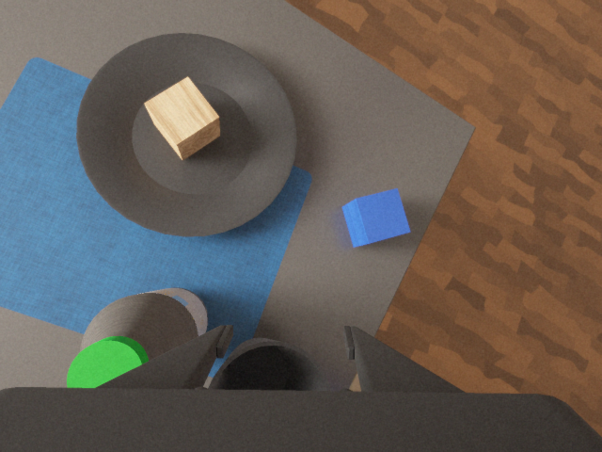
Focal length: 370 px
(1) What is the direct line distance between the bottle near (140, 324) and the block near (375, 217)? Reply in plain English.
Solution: The real-world distance between the bottle near (140, 324) and the block near (375, 217) is approximately 9.3 inches.
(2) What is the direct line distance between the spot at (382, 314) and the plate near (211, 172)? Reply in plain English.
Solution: The real-world distance between the spot at (382, 314) and the plate near (211, 172) is approximately 9.2 inches.
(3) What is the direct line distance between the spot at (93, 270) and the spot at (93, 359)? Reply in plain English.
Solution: The real-world distance between the spot at (93, 270) and the spot at (93, 359) is approximately 8.6 inches.
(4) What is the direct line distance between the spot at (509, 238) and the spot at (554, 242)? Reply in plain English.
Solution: The real-world distance between the spot at (509, 238) and the spot at (554, 242) is approximately 8.1 inches.
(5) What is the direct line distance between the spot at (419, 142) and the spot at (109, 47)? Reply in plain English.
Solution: The real-world distance between the spot at (419, 142) and the spot at (109, 47) is approximately 13.8 inches.
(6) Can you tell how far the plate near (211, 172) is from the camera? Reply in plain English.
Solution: In camera coordinates, the plate near (211, 172) has a depth of 14.9 inches.
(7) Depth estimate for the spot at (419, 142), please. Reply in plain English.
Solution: The spot at (419, 142) sits 17.1 inches from the camera.
